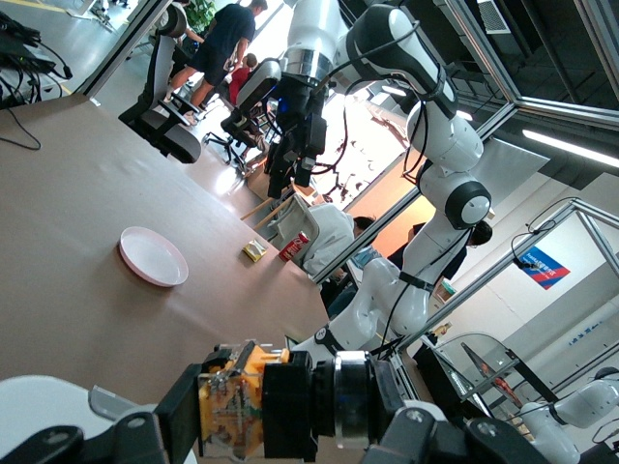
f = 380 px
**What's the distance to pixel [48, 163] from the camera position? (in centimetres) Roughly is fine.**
90

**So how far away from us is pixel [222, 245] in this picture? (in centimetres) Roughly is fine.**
134

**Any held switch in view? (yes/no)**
no

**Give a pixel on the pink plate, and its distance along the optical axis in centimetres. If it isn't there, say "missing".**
[152, 257], 94 cm

